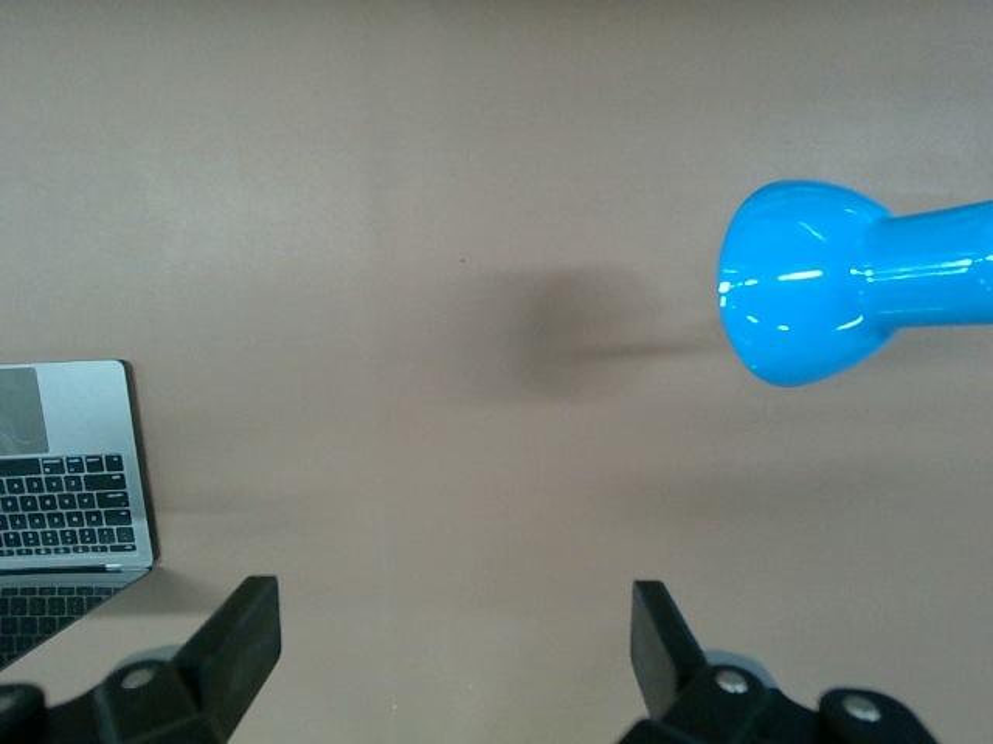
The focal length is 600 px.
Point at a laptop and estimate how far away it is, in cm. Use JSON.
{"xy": [78, 530], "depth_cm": 59.1}
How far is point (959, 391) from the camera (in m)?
0.575
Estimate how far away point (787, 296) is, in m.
0.312
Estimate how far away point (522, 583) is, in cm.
60.6
